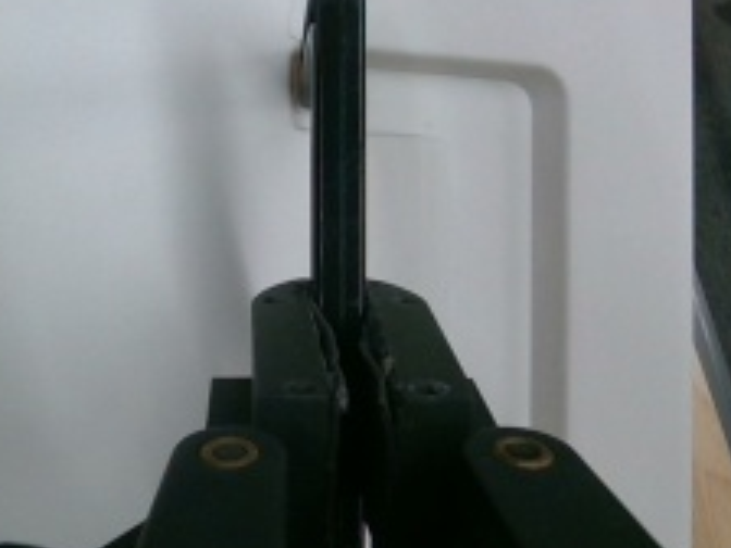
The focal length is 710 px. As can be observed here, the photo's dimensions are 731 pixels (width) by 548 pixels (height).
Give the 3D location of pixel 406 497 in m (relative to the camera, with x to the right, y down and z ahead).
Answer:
(0.004, 0.024, 0.077)

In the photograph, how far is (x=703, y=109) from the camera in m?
1.352

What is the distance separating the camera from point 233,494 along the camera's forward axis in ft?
0.208

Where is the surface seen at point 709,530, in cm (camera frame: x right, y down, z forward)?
(18.8, 14.1, 40.9)

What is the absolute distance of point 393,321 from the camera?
9.2 centimetres

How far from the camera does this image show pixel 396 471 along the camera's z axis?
0.251ft

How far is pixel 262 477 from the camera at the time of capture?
0.066m

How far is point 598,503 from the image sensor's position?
2.60 inches

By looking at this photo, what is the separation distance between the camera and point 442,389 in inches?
3.11

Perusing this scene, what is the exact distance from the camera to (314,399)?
77 millimetres

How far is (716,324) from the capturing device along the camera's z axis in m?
1.305
